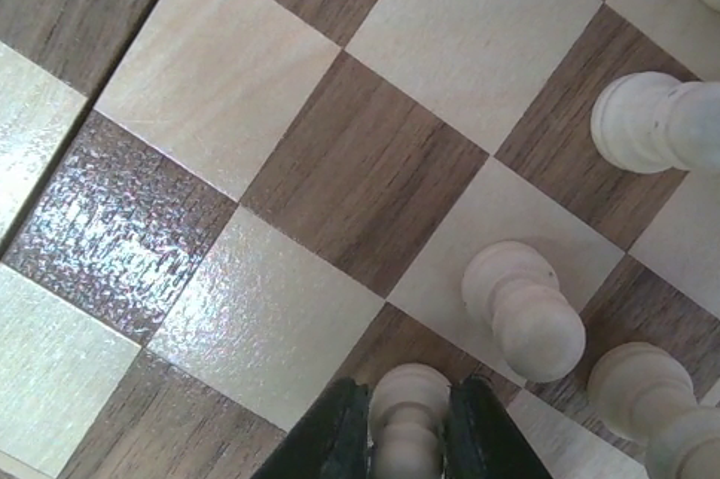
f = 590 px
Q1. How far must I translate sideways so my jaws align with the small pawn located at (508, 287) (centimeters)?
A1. 1.4 cm right.

